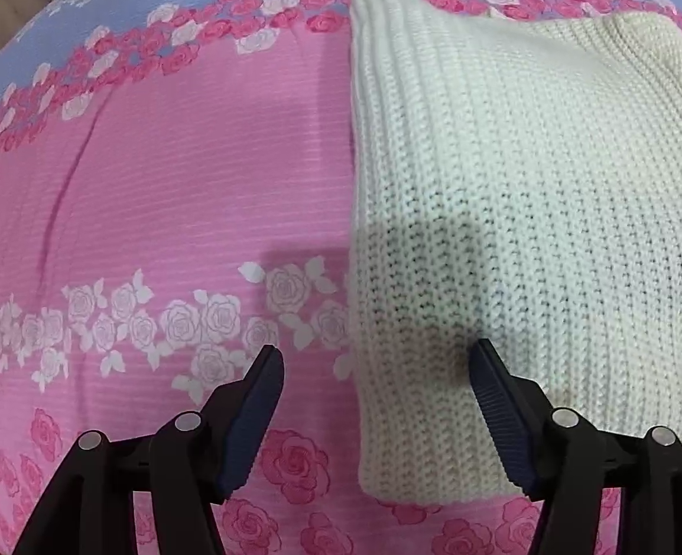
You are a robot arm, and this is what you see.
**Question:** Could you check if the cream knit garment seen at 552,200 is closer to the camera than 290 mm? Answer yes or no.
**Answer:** yes

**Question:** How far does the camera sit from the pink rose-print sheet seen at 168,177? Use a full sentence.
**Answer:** The pink rose-print sheet seen at 168,177 sits 210 mm from the camera.

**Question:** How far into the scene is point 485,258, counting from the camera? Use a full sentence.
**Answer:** Point 485,258 appears at a camera distance of 118 mm.

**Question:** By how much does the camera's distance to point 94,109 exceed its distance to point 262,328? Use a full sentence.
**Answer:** Point 94,109 is more remote from the camera than point 262,328 by 62 mm.

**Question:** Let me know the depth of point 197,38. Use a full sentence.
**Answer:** The image puts point 197,38 at a depth of 247 mm.

